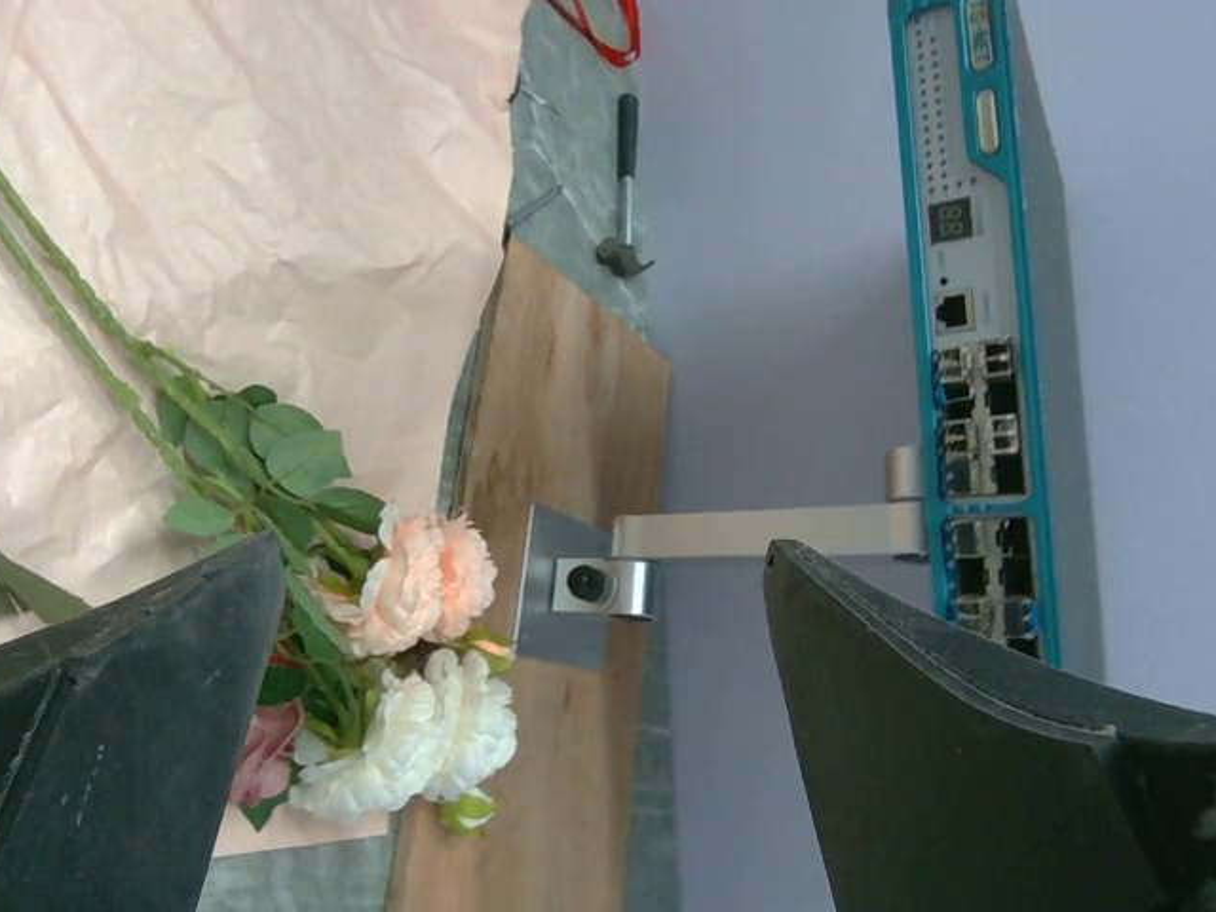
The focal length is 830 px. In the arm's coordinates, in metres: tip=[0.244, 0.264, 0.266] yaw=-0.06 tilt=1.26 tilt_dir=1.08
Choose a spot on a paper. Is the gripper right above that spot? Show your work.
Paper: pixel (253, 152)
Spot straight below the gripper: (5, 575)
Offset right in the picture ≈ 0.091 m
Offset up in the picture ≈ 0.209 m
Picture right, in the arm's axes = (cos(yaw), sin(yaw)) = (cos(-0.06), sin(-0.06)) = (0.998, -0.060)
Picture up, in the arm's axes = (-sin(yaw), cos(yaw)) = (0.060, 0.998)
Move = offset right * picture right + offset up * picture up = 0.091 * (0.998, -0.060) + 0.209 * (0.060, 0.998) = (0.103, 0.203) m
Target = tip + move = (0.244, 0.264) + (0.103, 0.203) = (0.347, 0.467) m
Length of the move = sqrt(0.103^2 + 0.203^2) = 0.228 m
Lined up (within 0.02 m)? 0.228 >= 0.02, so no
